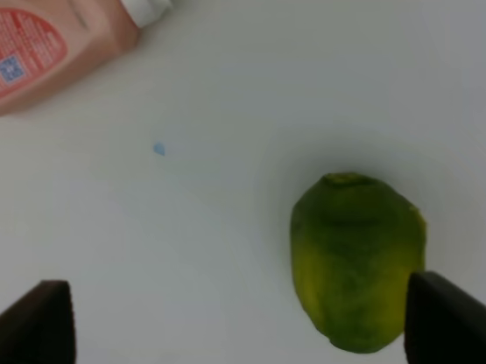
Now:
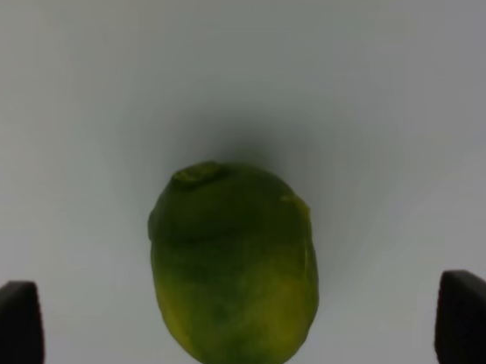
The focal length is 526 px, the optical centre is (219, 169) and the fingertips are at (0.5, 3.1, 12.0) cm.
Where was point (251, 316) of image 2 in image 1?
[375, 292]
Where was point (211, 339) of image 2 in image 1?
[338, 303]
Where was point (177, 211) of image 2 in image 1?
[327, 200]
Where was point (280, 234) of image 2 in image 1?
[406, 233]
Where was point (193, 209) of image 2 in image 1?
[341, 201]
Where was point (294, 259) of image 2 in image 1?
[414, 256]
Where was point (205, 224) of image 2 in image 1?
[350, 213]
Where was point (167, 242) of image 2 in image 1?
[319, 221]
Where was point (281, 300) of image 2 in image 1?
[399, 284]
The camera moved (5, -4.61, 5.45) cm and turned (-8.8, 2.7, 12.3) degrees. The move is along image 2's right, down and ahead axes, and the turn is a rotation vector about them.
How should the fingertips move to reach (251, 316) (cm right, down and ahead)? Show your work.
Same point in image 1: (375, 292)
Lens distortion: small
With the camera's turn undone = (375, 292) rotated by (8.8, -2.7, -12.3) degrees = (359, 177)
Shift in y = 177 - 316 = -139 px
Pixels from centre = 177 - 169 = 8 px
Depth = (focal length · move down - pixels from centre · move ahead) / shift = (526 · (-4.61) - 8 · 5.45) / (-139) = (-2424.86 - 43.6) / (-139) = -2468.46 / (-139) = 17.8 cm
Right of the camera = (x - centre x) · depth / focal length = (251 - 219) · 17.8 / 526 = 1.1 cm
Down from the camera = (y - centre y) · depth / focal length = (316 - 169) · 17.8 / 526 = 5.0 cm
Offset = (right, down, depth) - fingertips = (1.1, 5.0, 17.8) - (0.5, 3.1, 12.0) = (0.6, 1.9, 5.8) cm
Is that point where the fingertips would close? no
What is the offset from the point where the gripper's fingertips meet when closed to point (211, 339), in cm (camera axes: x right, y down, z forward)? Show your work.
Same point in image 1: (338, 303)
Lens distortion: small
With the camera's turn undone = (338, 303) rotated by (8.8, -2.7, -12.3) degrees = (326, 195)
Shift in y = 195 - 339 = -144 px
Pixels from centre = 195 - 169 = 26 px
Depth = (focal length · move down - pixels from centre · move ahead) / shift = (526 · (-4.61) - 26 · 5.45) / (-144) = (-2424.86 - 141.7) / (-144) = -2566.56 / (-144) = 17.8 cm
Right of the camera = (x - centre x) · depth / focal length = (211 - 219) · 17.8 / 526 = -0.3 cm
Down from the camera = (y - centre y) · depth / focal length = (339 - 169) · 17.8 / 526 = 5.8 cm
Offset = (right, down, depth) - fingertips = (-0.3, 5.8, 17.8) - (0.5, 3.1, 12.0) = (-0.8, 2.7, 5.8) cm
Is that point where the fingertips would close? no
